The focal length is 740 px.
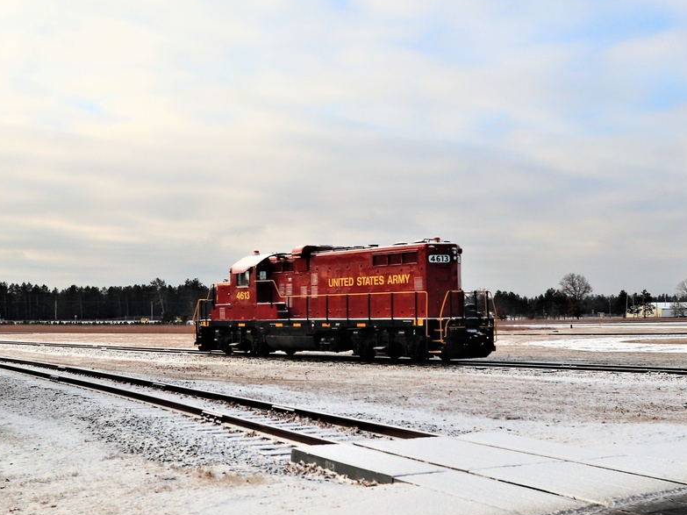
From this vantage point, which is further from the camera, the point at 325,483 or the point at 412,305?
the point at 412,305

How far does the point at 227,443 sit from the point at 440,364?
16345 millimetres

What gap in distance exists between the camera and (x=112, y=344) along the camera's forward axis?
47.8m

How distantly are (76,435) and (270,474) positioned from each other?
14.7 feet

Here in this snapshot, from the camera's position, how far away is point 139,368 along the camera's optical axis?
25320 mm

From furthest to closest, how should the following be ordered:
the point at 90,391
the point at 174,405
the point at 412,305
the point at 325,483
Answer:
the point at 412,305 → the point at 90,391 → the point at 174,405 → the point at 325,483

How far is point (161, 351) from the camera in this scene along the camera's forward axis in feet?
117

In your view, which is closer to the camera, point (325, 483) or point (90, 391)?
point (325, 483)

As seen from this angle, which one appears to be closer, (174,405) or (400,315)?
(174,405)

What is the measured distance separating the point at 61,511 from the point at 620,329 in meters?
70.0

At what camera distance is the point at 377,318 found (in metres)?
27.7

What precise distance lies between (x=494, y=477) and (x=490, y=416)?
5244 mm

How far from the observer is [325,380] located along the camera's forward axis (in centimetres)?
2079

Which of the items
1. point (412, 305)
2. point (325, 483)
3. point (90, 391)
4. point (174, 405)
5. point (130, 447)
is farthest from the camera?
point (412, 305)

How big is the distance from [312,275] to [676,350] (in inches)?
648

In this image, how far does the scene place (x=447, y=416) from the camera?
42.3 feet

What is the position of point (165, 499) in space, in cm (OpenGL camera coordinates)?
(-177, -240, -728)

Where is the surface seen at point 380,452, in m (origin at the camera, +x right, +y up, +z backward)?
(0.45, -2.38, -9.00)

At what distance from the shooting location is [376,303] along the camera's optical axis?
27778 mm

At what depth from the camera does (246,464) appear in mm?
9091

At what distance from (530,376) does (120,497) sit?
1517 centimetres

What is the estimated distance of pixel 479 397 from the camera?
15778mm

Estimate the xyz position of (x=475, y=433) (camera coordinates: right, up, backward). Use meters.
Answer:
(1.89, -2.52, -10.53)
